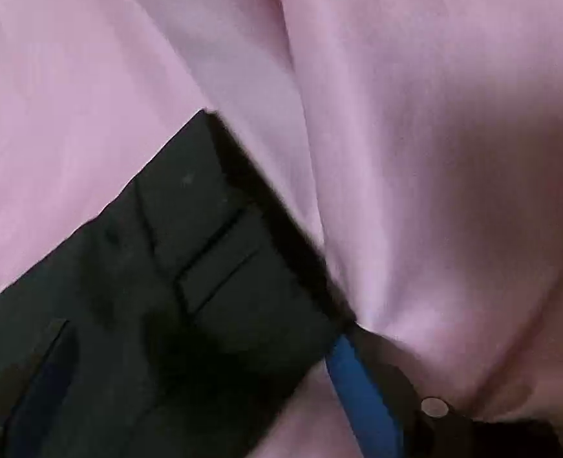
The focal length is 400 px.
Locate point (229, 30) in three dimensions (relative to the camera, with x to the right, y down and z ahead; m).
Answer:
(-0.012, -0.052, 0.095)

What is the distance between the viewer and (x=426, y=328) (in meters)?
0.092

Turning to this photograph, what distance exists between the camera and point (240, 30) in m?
0.094

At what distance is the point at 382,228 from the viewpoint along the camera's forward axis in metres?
0.090

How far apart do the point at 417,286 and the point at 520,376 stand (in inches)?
1.70

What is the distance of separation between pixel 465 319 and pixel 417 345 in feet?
0.046

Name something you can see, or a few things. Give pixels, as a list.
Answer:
- pink satin fabric (391, 43)

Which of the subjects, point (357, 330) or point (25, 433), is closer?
point (25, 433)

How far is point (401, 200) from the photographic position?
0.280ft

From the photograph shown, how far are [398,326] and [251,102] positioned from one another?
0.073m

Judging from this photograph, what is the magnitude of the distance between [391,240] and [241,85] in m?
0.059

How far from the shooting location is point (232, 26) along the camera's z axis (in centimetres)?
9.4

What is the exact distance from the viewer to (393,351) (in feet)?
0.314

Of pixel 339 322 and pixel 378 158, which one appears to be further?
pixel 339 322

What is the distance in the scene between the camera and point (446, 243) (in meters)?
0.086

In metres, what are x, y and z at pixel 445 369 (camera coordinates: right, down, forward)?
(0.043, 0.035, 0.091)

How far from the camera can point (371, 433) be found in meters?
0.077
